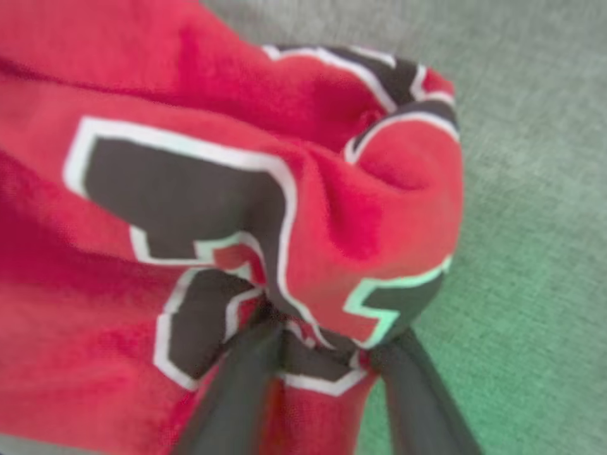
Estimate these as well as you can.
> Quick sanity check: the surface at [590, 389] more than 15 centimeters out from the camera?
No
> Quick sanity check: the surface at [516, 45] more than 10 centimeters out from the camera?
No
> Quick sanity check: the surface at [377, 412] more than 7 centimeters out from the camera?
Yes
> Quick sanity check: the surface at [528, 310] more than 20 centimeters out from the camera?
No
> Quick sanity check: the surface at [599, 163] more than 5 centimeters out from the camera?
Yes
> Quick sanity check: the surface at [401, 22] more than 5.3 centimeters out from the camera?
Yes
